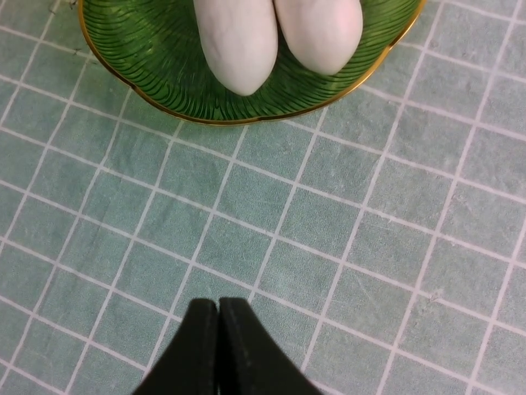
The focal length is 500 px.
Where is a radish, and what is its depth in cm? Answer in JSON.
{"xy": [238, 26], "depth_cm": 32.9}
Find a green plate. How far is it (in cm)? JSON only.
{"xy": [140, 32], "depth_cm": 39.1}
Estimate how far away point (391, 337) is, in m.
0.320
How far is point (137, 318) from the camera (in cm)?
35.4
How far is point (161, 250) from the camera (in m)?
0.360
